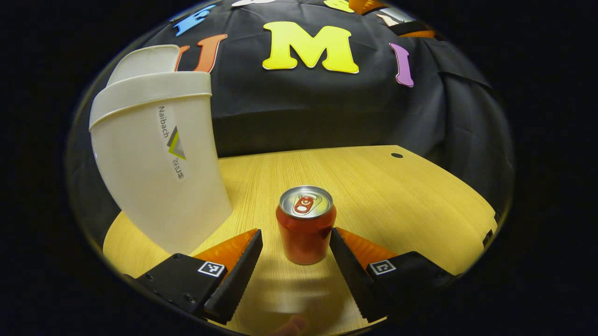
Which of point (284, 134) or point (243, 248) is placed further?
point (284, 134)

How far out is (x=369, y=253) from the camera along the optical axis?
3.44 inches

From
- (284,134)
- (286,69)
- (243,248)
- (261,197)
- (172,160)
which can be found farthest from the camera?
(284,134)

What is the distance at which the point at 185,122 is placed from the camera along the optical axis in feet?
0.441

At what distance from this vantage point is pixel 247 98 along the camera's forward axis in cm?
40.2

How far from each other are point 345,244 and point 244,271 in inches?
3.33

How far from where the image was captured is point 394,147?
1.992 feet

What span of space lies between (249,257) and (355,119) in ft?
1.905

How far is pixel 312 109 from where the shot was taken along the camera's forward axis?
0.464 metres

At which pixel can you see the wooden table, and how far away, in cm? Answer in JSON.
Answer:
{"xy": [383, 186], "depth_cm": 32.1}

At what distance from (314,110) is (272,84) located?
0.568 feet

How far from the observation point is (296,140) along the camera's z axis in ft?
1.796

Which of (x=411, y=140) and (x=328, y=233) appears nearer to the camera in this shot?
(x=328, y=233)

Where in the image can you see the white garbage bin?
(154,158)

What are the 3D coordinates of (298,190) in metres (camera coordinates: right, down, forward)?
(0.001, 0.022, 0.148)

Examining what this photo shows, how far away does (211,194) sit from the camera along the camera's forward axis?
0.672 feet

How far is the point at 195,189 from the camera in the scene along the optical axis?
0.171 m

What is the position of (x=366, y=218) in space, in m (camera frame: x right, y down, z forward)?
(0.121, 0.096, 0.233)

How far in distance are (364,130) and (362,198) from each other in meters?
0.395

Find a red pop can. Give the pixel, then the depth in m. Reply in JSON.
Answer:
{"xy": [306, 224], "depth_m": 0.120}
